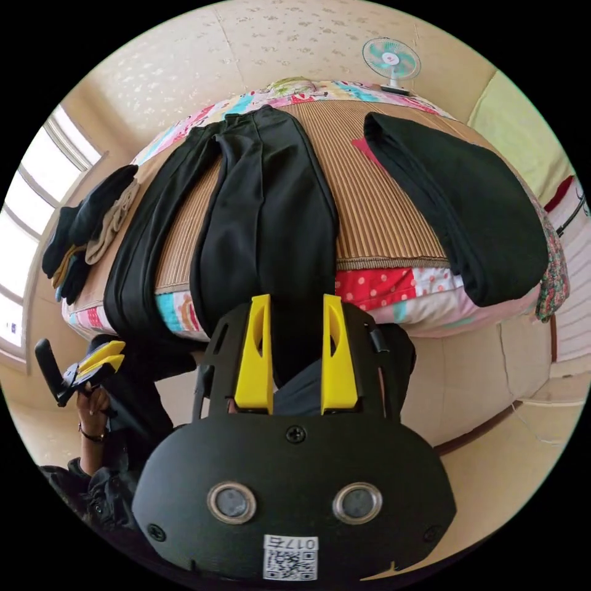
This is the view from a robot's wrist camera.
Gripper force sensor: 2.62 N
Q: depth of pixel [417, 312]
Answer in a sentence.
A: The range from the camera to pixel [417, 312] is 185 millimeters.
Q: nearer the camera? the striped mat seen at [375, 209] or the bed seen at [431, 295]
Answer in a sentence.
A: Measured from the camera, the closer of the striped mat seen at [375, 209] and the bed seen at [431, 295] is the bed.
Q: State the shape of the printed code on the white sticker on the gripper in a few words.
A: Square
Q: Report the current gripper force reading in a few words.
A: 2.62 N
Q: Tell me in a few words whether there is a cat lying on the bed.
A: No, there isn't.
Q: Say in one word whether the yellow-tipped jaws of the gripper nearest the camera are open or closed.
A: Open
Q: What's the spatial distance between the bed seen at [431, 295] and the striped mat seen at [375, 209]? Answer in a sentence.
A: The straight-line distance between the bed seen at [431, 295] and the striped mat seen at [375, 209] is 134 millimeters.
